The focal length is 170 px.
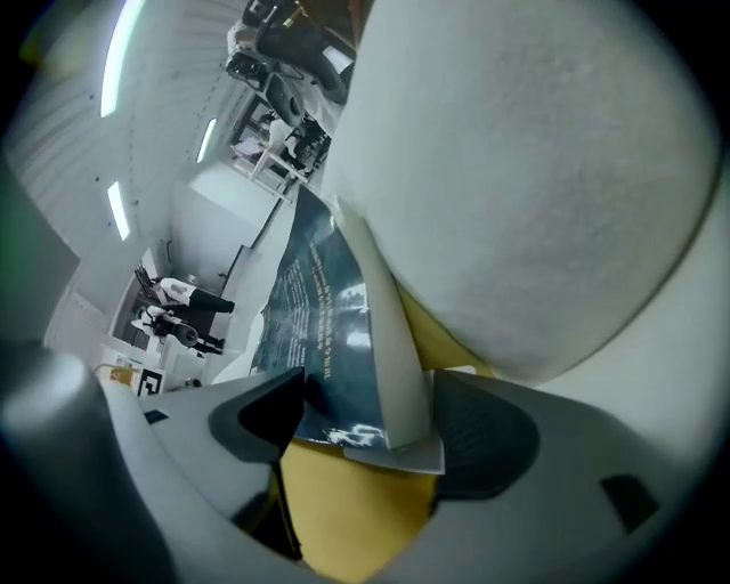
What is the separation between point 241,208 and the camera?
3.86 metres

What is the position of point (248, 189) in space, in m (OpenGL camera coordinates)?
(-3.451, 2.920, -4.016)

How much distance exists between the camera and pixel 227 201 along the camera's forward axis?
11.722ft

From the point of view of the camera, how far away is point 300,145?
6.861 ft

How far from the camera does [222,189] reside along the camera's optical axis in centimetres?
346.8

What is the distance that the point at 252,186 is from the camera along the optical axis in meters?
4.12

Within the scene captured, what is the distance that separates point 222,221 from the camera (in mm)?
3721

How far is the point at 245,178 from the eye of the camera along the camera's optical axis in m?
3.97

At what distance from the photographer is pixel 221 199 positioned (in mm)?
3457

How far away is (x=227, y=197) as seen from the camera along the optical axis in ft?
11.71

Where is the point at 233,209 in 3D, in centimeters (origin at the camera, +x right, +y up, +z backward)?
(-358.0, 216.9, -369.4)
